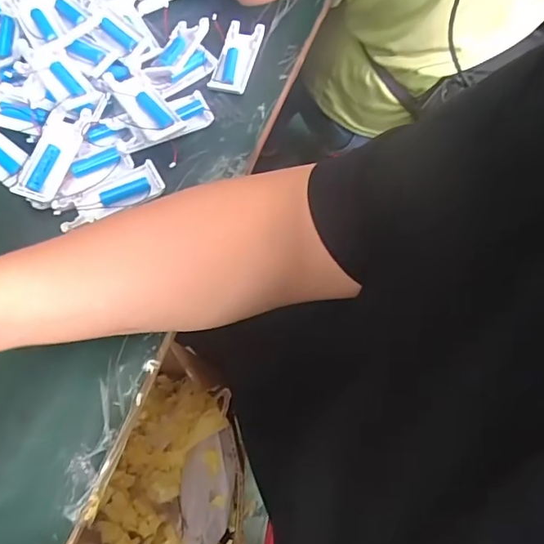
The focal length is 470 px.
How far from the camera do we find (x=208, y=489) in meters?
0.751

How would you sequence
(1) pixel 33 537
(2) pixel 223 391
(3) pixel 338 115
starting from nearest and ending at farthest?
(1) pixel 33 537
(2) pixel 223 391
(3) pixel 338 115

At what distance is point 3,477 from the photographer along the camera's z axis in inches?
13.49

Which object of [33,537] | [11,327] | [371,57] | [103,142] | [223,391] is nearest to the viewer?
[11,327]

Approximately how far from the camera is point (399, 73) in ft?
2.098

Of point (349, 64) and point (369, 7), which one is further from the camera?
point (349, 64)

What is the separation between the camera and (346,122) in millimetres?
736

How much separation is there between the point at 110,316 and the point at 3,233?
6.77 inches

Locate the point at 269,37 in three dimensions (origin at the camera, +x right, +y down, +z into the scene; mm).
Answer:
(-7, -265, 534)

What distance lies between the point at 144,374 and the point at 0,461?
0.129 metres

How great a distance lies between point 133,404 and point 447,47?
546 mm

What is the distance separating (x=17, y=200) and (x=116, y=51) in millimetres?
195

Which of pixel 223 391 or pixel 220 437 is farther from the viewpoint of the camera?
pixel 220 437

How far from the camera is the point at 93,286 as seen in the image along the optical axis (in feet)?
1.070

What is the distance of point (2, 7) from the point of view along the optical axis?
0.501 m

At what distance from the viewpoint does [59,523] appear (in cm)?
33.4

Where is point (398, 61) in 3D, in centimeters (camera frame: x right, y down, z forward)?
(15.5, -26.9, 62.6)

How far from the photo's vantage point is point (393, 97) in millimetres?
670

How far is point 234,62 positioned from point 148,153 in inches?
5.81

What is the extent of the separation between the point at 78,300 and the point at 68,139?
0.208 meters

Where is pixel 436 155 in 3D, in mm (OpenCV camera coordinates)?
(102, -75, 317)

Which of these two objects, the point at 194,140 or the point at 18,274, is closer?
the point at 18,274

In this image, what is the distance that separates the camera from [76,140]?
17.71 inches
